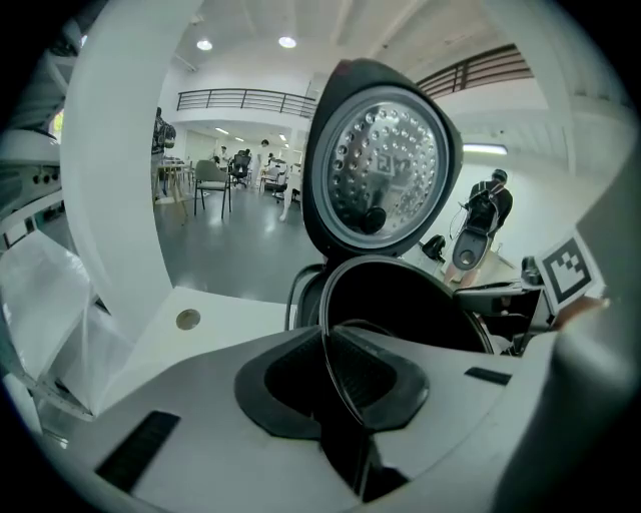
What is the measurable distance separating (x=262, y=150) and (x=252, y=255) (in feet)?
14.455

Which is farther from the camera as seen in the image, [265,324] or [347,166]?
[265,324]

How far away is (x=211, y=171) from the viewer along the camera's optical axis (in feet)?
5.024

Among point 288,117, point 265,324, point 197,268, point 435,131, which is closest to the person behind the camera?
point 435,131

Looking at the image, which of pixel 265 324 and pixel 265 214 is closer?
pixel 265 324

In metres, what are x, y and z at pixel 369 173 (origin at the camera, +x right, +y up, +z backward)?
(0.059, 0.106, -0.179)

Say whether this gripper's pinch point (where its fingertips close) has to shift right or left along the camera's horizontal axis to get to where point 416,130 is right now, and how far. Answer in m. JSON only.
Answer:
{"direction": "right", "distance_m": 0.116}

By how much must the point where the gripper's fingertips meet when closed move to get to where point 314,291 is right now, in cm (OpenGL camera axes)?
(-1.9, 0.8, -7.3)

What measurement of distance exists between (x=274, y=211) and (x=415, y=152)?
284.8cm

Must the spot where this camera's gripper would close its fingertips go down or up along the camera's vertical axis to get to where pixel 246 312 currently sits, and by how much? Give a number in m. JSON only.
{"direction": "down", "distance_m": 0.085}

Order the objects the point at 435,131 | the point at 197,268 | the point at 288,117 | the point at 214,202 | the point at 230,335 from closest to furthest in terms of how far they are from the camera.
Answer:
1. the point at 435,131
2. the point at 230,335
3. the point at 197,268
4. the point at 214,202
5. the point at 288,117

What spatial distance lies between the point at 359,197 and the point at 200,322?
0.398m

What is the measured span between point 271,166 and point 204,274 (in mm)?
3977

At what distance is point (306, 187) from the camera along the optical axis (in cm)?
15.8

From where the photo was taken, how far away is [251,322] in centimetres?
30.9

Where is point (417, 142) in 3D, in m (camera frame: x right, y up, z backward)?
(0.129, 0.156, -0.161)

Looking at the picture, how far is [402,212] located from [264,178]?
15.077ft

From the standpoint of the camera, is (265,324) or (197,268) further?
(197,268)

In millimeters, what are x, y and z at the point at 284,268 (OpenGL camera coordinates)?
(-395, -134, -1491)

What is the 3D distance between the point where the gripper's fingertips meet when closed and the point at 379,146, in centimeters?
20.3

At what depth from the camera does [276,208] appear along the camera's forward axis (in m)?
2.901

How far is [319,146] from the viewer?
0.450 ft

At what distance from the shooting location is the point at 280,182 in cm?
394.3

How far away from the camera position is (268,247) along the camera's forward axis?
67.26 inches

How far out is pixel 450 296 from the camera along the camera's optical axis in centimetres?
16.5

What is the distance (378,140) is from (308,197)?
11.2 centimetres

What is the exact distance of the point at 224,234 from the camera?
1.671 m
